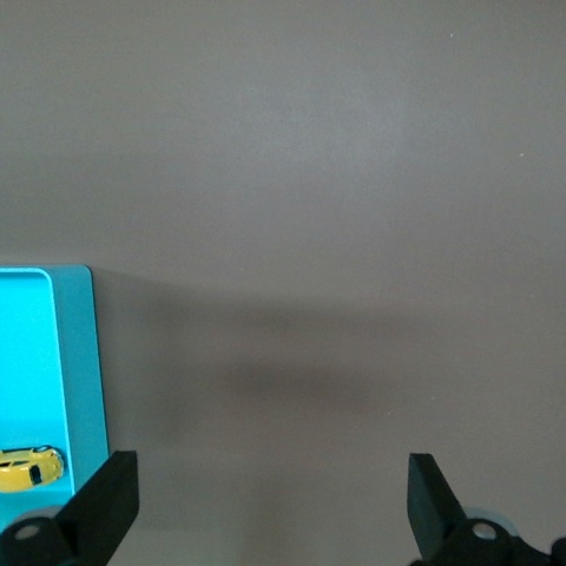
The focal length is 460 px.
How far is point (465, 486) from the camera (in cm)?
59.0
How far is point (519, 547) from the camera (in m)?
0.10
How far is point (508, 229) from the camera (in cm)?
52.9
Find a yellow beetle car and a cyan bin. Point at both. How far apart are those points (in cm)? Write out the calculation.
Yellow beetle car: pixel (18, 469), depth ≈ 55.1 cm
Cyan bin: pixel (81, 353), depth ≈ 51.1 cm
Gap across the image ≈ 17.7 cm
Depth gap = 55.1 - 51.1 = 4.0 cm
Distance = sqrt(gap across the image^2 + depth gap^2) = sqrt(17.7^2 + 4.0^2) = 18.1 cm
